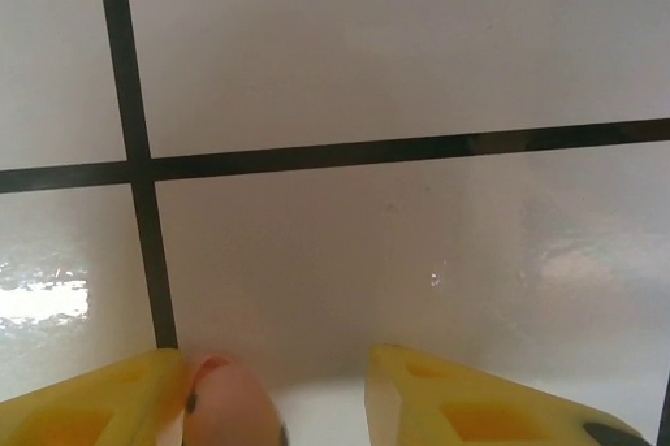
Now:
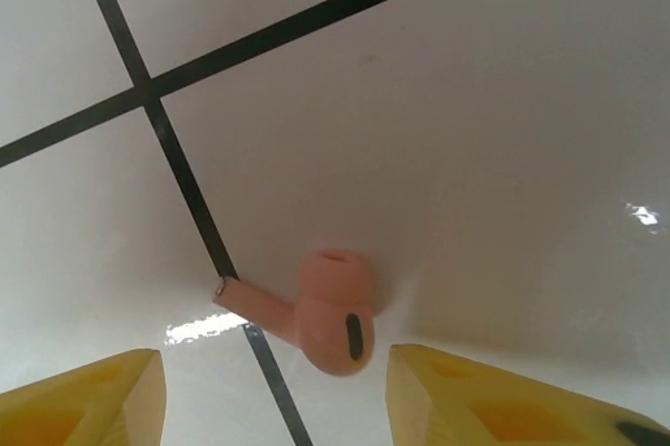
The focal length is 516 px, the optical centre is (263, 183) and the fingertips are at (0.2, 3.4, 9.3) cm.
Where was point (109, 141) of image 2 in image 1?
[79, 203]
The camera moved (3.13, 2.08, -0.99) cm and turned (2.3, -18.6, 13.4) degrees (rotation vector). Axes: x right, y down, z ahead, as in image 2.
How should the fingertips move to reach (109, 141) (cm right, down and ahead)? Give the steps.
Match in image 1: (79, 203)
Lens distortion: small
Corrected for the turn = (79, 203) rotated by (-2.3, 18.6, -13.4) degrees = (263, 243)
Shift in x = 263 - 109 = 154 px
Pixels from centre = 263 - 263 = 0 px
Depth = (focal length * move right - pixels from centre * move ahead) / shift = (516 * 3.13 - 0 * (-0.99)) / 154 = (1615.08 - 0) / 154 = 1615.08 / 154 = 10.5 cm
Right of the camera = (x - centre x) * depth / focal length = (109 - 263) * 10.5 / 516 = -3.1 cm
Down from the camera = (y - centre y) * depth / focal length = (141 - 183) * 10.5 / 516 = -0.9 cm
From the fingertips = (right, down, depth) - fingertips = (-3.1, -0.9, 10.5) - (0.2, 3.4, 9.3) = (-3.3, -4.3, 1.2) cm
Between the fingers? no
